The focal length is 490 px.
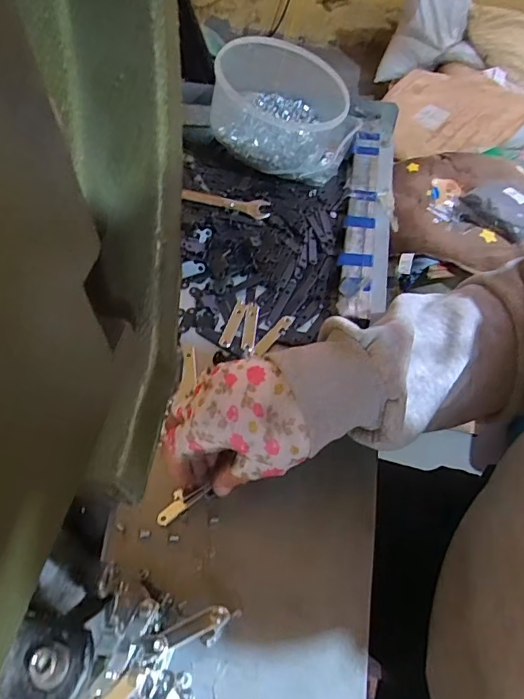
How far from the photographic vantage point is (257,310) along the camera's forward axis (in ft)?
1.497

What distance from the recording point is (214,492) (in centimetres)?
35.5

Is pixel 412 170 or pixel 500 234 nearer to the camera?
pixel 500 234

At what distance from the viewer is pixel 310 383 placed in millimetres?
299

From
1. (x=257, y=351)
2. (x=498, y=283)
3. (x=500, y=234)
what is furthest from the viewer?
(x=500, y=234)

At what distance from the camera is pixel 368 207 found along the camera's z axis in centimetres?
52.1

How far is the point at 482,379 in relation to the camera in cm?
34.5

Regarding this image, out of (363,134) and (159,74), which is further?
(363,134)

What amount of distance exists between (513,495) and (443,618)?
0.109m

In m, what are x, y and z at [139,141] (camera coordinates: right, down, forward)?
(-0.036, -0.061, 0.146)

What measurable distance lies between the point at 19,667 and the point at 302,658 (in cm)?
18.9

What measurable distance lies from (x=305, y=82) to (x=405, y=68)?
1.761 metres

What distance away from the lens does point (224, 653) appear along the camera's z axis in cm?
30.1

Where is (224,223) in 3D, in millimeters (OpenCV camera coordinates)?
(-39, -131, 514)

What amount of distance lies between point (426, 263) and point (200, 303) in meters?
0.631

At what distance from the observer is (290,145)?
1.826 ft

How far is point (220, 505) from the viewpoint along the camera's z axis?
1.144 feet

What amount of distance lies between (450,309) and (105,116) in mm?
279

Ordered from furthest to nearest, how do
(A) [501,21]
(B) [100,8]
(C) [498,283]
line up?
1. (A) [501,21]
2. (C) [498,283]
3. (B) [100,8]

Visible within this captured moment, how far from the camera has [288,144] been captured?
556 millimetres

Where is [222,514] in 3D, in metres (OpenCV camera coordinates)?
(-0.027, 0.115, 0.345)

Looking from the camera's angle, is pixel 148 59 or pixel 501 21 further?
pixel 501 21
